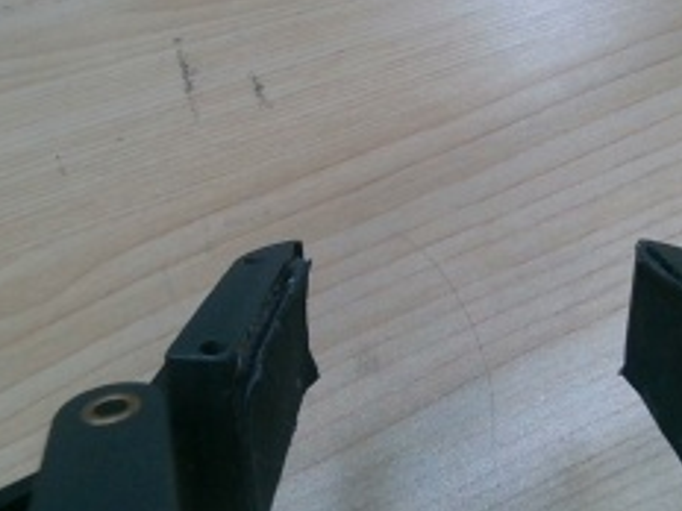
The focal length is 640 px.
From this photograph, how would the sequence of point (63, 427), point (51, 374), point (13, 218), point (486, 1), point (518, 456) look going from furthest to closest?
point (486, 1) → point (13, 218) → point (51, 374) → point (518, 456) → point (63, 427)

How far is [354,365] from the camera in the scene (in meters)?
0.149

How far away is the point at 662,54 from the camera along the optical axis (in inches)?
7.36

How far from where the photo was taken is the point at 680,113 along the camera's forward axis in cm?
17.3

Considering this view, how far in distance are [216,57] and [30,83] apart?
6.4 cm

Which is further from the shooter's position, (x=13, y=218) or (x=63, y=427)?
(x=13, y=218)

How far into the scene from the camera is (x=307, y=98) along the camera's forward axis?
0.200 metres

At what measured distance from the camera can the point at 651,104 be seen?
0.580 feet

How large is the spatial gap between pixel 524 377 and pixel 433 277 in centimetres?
3.4

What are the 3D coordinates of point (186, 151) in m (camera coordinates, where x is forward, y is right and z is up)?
(0.196, -0.045, 0.031)

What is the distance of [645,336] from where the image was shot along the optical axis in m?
0.093

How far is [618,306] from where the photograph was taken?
0.145 meters

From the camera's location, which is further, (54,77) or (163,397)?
(54,77)

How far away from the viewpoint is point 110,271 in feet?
0.577

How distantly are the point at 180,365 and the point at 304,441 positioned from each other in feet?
0.249

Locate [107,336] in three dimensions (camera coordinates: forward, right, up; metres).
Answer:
(0.165, -0.058, -0.020)

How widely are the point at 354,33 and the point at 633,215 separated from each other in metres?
0.111

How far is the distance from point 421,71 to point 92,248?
110 mm

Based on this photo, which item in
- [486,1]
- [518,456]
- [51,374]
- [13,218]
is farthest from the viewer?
[486,1]

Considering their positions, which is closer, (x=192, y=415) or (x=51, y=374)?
(x=192, y=415)

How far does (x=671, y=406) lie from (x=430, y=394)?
0.063 meters

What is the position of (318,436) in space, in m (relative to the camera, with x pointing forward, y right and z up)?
(0.142, -0.004, -0.040)

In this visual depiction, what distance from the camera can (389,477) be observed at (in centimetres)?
13.4
